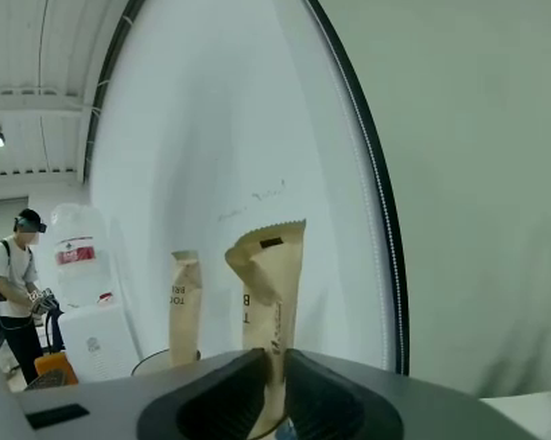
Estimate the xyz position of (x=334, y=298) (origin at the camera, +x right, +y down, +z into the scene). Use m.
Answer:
(0.048, 0.062, 0.151)

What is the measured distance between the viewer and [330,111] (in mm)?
213

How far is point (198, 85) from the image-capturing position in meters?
0.288

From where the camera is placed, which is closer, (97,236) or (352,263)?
(352,263)

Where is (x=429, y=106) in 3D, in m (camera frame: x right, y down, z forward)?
(0.198, -0.156, 0.218)

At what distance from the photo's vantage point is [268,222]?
19.6cm

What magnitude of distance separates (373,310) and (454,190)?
0.583 feet

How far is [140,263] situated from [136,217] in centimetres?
13.1

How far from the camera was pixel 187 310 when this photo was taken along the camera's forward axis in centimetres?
19.1

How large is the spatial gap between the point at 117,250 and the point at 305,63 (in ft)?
3.049

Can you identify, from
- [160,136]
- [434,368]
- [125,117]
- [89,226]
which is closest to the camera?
[434,368]

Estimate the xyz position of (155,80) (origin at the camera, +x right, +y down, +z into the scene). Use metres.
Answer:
(-0.303, -0.367, 0.440)

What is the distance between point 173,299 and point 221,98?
0.250m

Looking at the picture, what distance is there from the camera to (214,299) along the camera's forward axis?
26.5 cm

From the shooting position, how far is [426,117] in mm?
221

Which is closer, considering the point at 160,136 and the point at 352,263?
the point at 352,263

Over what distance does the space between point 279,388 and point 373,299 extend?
0.502 ft

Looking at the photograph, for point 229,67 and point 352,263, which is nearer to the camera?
point 352,263

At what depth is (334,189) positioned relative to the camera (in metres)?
0.171

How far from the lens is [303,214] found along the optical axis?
170 mm

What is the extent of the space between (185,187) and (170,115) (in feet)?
0.560

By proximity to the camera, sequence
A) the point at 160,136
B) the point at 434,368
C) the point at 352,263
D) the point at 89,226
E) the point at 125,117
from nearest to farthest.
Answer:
1. the point at 352,263
2. the point at 434,368
3. the point at 160,136
4. the point at 125,117
5. the point at 89,226

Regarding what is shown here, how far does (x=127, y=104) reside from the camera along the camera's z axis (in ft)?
2.029
